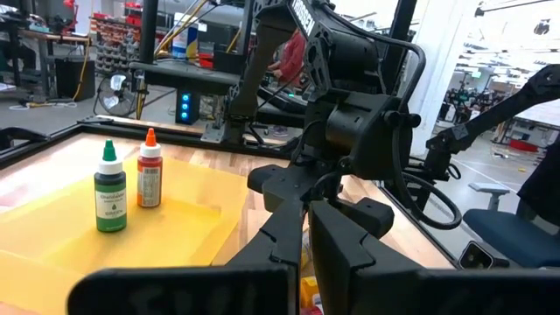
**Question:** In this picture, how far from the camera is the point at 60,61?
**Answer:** 313 cm from the camera.

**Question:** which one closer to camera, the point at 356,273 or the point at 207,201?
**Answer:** The closer one is the point at 356,273.

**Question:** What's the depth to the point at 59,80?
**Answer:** It's about 318 cm away.

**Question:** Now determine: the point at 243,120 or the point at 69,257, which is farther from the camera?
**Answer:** I'd go with the point at 243,120.

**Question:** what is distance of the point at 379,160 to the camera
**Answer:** It's roughly 25 cm from the lens.

